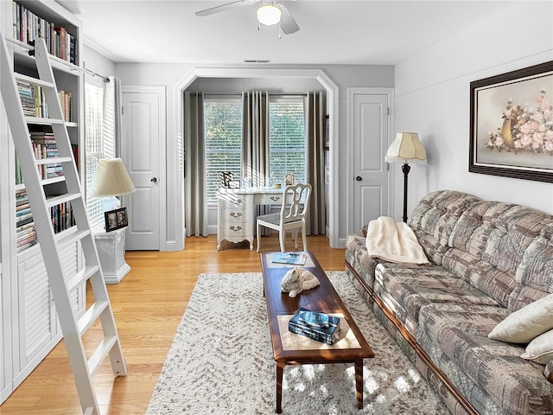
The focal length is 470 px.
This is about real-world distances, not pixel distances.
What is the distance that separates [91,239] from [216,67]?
4082 millimetres

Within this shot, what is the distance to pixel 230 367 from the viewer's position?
291 centimetres

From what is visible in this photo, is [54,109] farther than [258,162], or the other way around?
[258,162]

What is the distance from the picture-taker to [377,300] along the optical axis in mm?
3646

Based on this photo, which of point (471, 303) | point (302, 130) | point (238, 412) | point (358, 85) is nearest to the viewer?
point (238, 412)

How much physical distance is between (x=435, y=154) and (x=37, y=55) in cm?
392

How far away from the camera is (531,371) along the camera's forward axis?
1950 mm

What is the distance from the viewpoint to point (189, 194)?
7258 millimetres

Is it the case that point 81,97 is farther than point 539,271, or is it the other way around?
point 81,97

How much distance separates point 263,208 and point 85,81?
3330mm

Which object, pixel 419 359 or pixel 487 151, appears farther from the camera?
pixel 487 151

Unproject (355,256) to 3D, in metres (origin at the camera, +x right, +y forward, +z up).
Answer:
(0.73, 4.36, -0.45)

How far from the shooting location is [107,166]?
462 cm

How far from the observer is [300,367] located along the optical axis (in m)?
2.87

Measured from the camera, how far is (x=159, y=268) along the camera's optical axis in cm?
541

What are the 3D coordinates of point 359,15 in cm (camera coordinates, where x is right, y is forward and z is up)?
(68, 390, 159)

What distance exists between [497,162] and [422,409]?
88.9 inches

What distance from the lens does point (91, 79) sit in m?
5.10

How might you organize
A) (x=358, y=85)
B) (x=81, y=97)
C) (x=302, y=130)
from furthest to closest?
1. (x=302, y=130)
2. (x=358, y=85)
3. (x=81, y=97)

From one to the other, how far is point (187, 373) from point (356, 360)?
1.09m

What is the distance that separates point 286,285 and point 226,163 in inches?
176

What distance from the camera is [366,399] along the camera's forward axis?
252cm

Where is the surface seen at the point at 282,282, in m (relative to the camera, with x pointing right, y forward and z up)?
(0.04, 3.28, -0.52)
